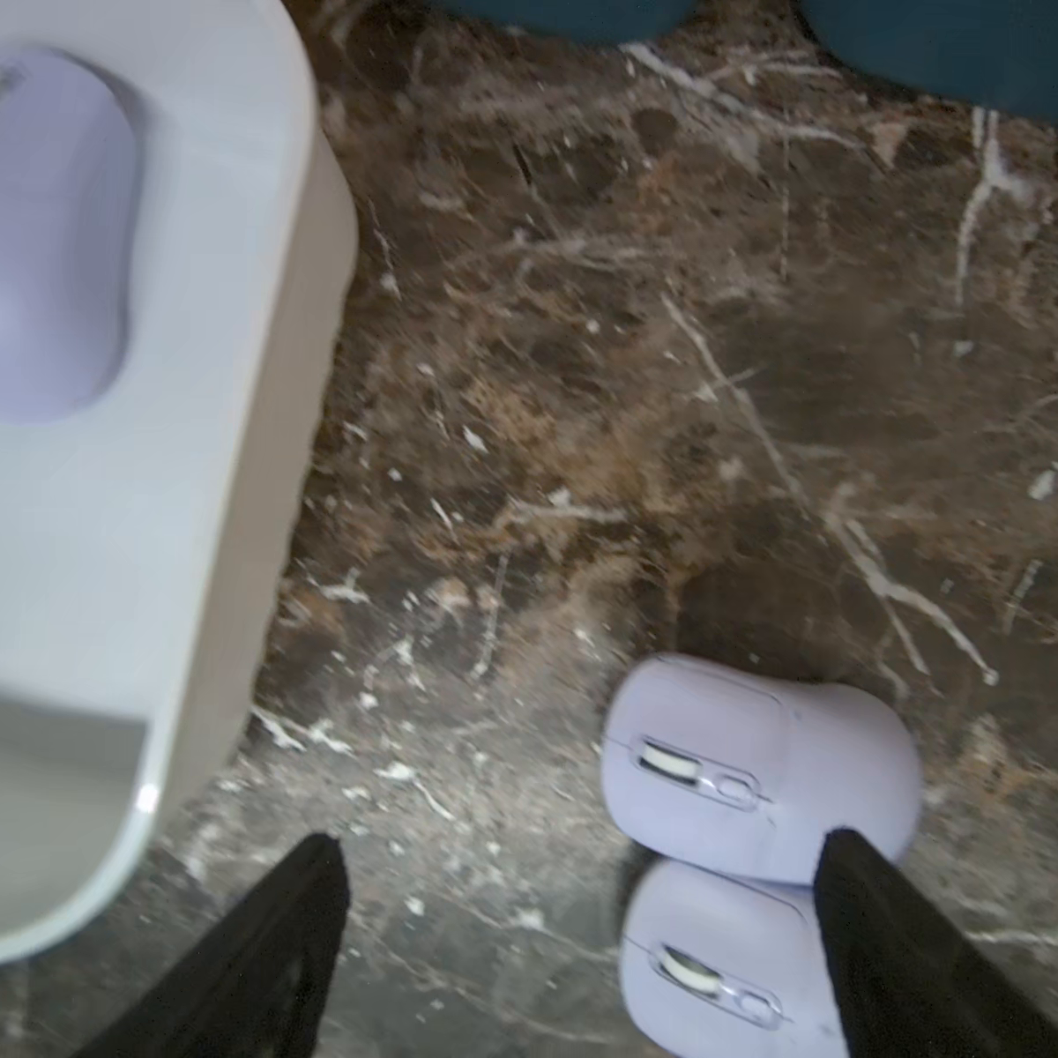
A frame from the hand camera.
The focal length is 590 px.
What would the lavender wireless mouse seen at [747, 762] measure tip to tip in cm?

The actual length of the lavender wireless mouse seen at [747, 762] is close to 10.0 cm.

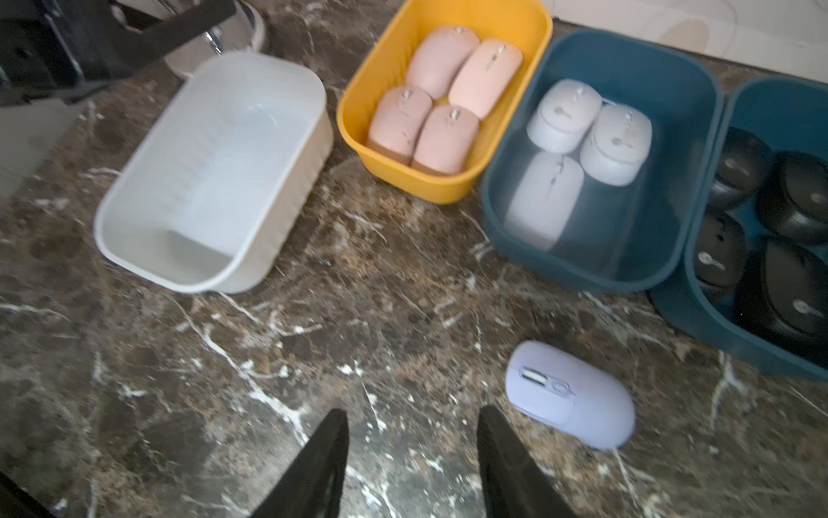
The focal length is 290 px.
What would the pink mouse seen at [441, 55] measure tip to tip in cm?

The actual length of the pink mouse seen at [441, 55] is close to 9.1 cm.

